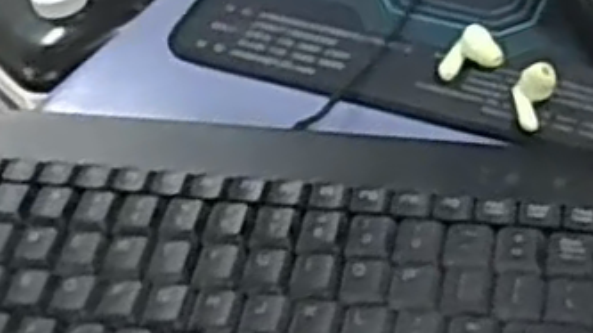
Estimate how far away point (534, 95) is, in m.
0.483
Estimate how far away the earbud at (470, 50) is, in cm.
51.9
